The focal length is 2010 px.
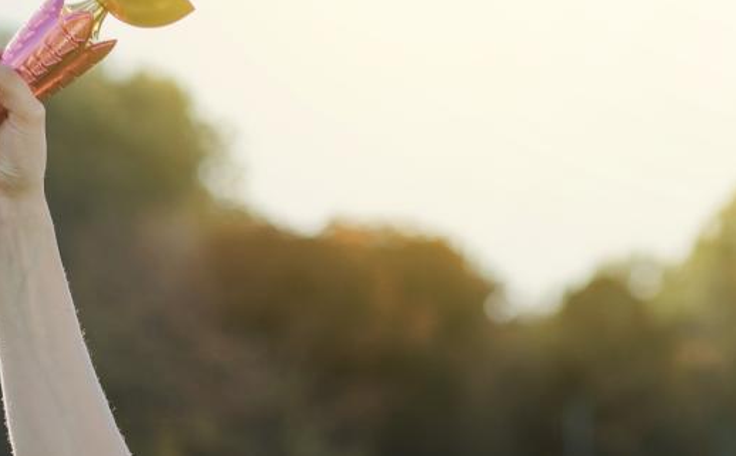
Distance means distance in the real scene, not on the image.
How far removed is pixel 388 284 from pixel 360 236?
8.26 ft

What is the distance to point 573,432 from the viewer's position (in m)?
57.1

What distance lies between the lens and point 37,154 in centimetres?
293

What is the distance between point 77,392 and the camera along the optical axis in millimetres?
2977

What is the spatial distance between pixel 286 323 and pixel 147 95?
7.47 m

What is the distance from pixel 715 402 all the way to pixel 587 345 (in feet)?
14.0

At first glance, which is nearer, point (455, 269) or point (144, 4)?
point (144, 4)

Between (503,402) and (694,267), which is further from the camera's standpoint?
(694,267)

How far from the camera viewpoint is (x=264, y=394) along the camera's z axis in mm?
50260

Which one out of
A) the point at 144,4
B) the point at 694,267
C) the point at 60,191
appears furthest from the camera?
the point at 694,267

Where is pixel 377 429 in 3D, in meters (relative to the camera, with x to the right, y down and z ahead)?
(0.24, 5.39, 53.95)

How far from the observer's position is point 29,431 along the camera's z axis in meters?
2.95

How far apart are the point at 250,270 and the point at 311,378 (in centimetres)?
344

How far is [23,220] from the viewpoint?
2972 mm

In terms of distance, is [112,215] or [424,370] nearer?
[112,215]

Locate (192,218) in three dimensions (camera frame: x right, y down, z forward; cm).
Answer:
(-465, -26, 5322)

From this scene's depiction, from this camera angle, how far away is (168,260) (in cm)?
5029

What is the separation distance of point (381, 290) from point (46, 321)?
181ft

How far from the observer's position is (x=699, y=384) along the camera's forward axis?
189 ft

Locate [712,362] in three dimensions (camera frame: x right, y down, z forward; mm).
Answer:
(9930, 3889, 58555)

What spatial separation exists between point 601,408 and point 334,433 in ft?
29.9

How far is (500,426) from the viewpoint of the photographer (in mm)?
57024

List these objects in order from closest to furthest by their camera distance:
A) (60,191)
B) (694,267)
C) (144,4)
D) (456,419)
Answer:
(144,4)
(60,191)
(456,419)
(694,267)
